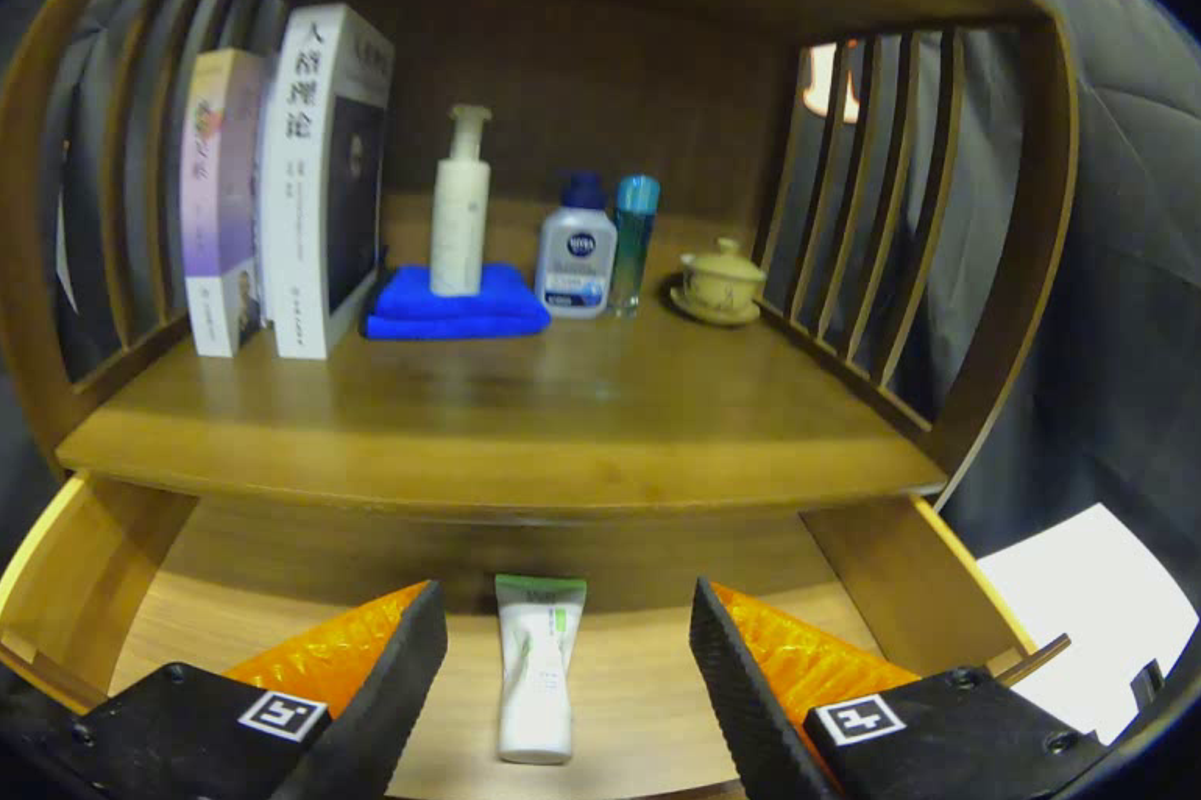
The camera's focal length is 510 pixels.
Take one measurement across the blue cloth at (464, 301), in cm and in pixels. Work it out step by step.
Physical size ≈ 12.1 cm
Opposite edges: (375, 305), (536, 299)
Apparent size = sqrt((536 - 375)^2 + (305 - 299)^2) = 161 px
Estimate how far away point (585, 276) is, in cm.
41.1
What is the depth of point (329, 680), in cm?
8.2
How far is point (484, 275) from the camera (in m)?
0.46
